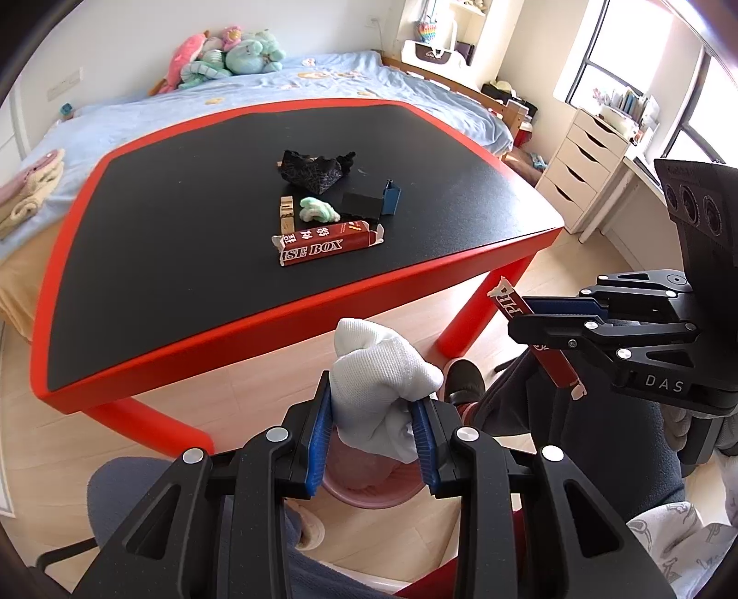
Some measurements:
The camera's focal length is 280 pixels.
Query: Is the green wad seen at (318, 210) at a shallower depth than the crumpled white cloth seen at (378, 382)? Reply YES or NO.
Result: NO
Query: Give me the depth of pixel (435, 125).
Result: About 19.7 inches.
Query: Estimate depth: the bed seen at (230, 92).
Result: Approximately 28.6 inches.
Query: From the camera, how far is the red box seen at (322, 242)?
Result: I'd say 8.8 inches.
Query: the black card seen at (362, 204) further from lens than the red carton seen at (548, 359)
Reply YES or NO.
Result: YES
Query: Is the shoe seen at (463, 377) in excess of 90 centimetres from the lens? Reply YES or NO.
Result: NO
